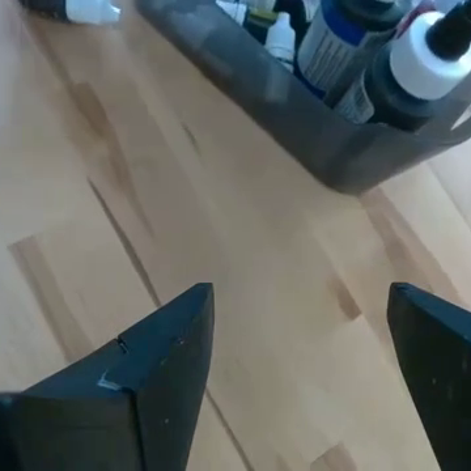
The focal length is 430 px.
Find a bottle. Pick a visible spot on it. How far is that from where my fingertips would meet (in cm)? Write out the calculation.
Where the fingertips would meet: pixel (313, 308), depth: about 10.9 cm
Bottle: pixel (423, 64), depth: about 14.8 cm
Ahead = object depth - fingertip depth = 14.8 - 10.9 = 3.9 cm
Right of the fingertips: about 4.2 cm
Down from the fingertips: about -7.9 cm
Total distance = sqrt(ahead^2 + right^2 + down^2) = sqrt(3.9^2 + 4.2^2 + (-7.9)^2) = 9.8 cm
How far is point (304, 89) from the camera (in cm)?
18.4
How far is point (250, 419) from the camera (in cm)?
19.2
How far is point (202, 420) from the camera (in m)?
0.188
